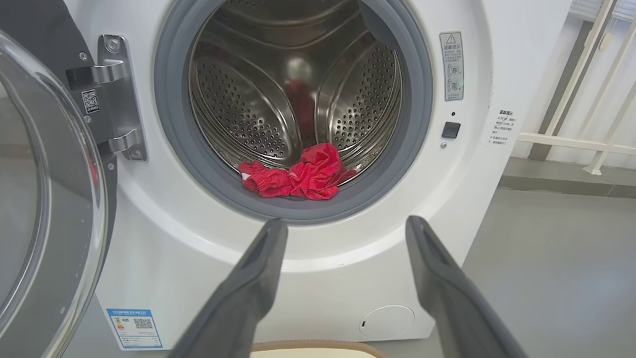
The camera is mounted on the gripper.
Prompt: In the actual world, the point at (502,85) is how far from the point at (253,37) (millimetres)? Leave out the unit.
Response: 466

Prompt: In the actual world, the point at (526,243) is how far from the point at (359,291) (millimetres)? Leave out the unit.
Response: 721

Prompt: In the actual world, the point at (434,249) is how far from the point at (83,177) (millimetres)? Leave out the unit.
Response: 243

